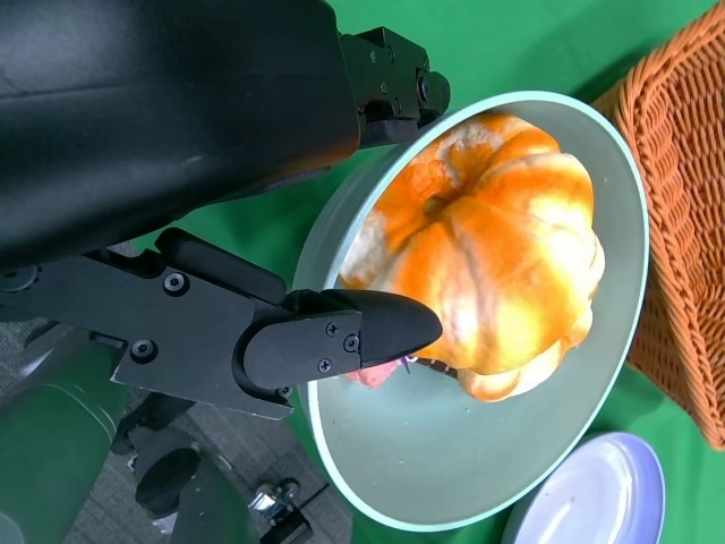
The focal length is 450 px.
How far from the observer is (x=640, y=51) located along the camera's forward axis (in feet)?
1.148

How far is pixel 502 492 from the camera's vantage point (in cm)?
21.9

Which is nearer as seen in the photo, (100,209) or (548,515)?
(100,209)

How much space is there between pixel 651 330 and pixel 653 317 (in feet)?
0.056

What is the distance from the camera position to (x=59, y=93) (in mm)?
61

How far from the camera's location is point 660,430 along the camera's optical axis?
16.79 inches

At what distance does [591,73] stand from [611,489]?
0.359m

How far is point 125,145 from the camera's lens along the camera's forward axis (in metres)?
0.067

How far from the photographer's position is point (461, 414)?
0.879 feet

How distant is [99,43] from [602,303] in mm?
256

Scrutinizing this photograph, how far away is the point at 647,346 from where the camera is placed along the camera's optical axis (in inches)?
13.19

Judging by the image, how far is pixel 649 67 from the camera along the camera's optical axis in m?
0.235

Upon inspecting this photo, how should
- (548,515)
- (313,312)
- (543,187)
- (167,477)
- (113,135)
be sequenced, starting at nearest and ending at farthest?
(113,135), (313,312), (543,187), (548,515), (167,477)

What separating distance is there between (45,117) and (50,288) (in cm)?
3.5

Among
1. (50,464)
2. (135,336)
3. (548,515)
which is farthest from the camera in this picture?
(548,515)

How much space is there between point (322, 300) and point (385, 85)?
0.067 metres

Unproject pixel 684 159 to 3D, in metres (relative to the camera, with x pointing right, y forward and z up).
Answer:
(0.269, 0.375, 0.098)

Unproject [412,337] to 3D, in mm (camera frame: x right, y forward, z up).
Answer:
(13, 139, -20)

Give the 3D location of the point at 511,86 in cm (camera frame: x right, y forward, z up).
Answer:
(9.7, 30.4, 12.9)

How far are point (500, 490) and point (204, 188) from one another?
8.25 inches

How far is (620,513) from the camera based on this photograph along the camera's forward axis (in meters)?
0.410

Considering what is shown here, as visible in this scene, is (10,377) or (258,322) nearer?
(258,322)

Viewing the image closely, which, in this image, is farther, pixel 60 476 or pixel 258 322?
pixel 60 476
